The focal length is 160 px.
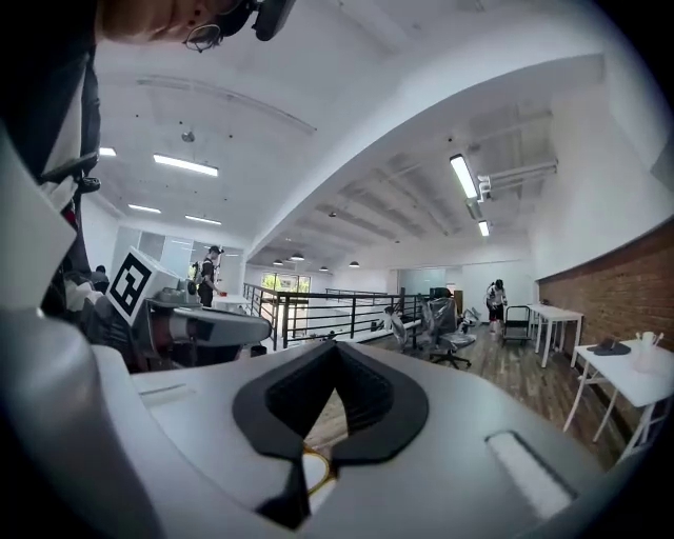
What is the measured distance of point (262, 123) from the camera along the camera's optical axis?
1983 millimetres

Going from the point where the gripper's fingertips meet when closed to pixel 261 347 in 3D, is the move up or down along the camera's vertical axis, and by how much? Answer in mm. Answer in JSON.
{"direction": "down", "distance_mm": 1067}

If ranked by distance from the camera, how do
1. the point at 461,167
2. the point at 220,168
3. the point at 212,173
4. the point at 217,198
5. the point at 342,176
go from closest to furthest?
the point at 342,176, the point at 461,167, the point at 212,173, the point at 220,168, the point at 217,198

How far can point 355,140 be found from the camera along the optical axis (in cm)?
117.1

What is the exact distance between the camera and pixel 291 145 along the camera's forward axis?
8.189 feet

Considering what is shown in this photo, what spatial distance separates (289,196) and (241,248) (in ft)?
13.643

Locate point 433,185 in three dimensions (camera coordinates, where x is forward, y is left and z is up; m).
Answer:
(3.047, -2.159, 1.737)

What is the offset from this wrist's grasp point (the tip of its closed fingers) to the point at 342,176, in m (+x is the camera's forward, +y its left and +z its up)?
(1.247, -0.059, 0.850)

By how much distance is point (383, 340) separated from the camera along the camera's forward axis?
3247 millimetres

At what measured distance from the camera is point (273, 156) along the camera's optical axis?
2.760 metres

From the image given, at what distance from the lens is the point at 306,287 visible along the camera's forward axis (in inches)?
221.81

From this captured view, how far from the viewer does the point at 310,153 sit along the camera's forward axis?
2.080 m

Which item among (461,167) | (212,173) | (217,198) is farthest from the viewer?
(217,198)

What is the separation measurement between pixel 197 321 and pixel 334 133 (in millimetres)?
2131

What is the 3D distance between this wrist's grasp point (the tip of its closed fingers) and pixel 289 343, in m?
2.807

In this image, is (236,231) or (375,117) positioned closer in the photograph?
(375,117)

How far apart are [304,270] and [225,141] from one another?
14.550 ft

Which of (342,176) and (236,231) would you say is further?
(236,231)

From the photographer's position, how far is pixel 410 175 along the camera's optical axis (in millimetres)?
2854

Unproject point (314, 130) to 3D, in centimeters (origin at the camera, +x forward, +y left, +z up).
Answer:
(201.0, 34.9, 204.6)

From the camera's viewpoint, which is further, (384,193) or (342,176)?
(384,193)

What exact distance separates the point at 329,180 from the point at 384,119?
0.728 metres

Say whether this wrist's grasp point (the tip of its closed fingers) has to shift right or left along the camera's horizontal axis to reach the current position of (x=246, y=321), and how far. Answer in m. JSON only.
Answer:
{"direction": "left", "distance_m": 0.088}

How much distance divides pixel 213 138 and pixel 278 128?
140.2 centimetres

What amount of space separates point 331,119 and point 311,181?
946 mm

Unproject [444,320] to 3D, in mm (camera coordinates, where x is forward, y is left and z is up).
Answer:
(2141, -1694, -905)

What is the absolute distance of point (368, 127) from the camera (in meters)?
1.053
